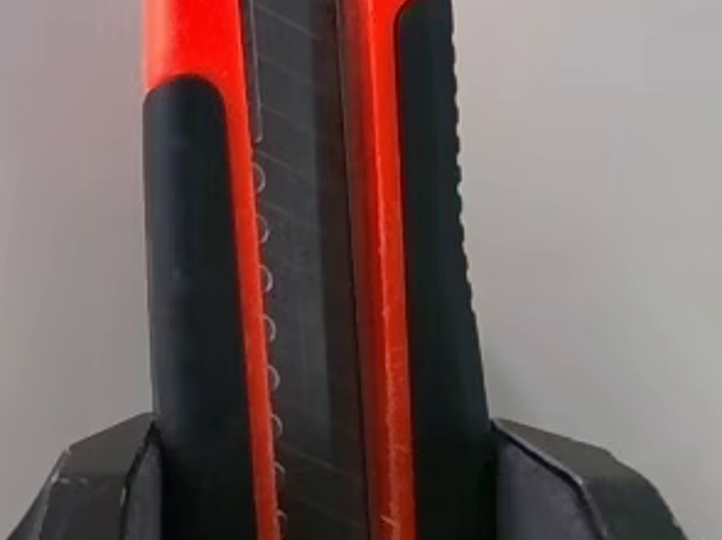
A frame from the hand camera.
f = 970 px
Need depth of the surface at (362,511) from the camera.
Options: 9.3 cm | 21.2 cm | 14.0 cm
9.3 cm
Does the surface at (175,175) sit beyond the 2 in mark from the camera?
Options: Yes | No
Yes
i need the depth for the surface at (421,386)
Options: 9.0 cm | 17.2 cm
9.0 cm
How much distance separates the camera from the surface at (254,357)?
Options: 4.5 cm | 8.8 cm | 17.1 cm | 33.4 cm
8.8 cm
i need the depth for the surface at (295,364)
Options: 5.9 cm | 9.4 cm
9.4 cm
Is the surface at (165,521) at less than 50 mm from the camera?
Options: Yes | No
No
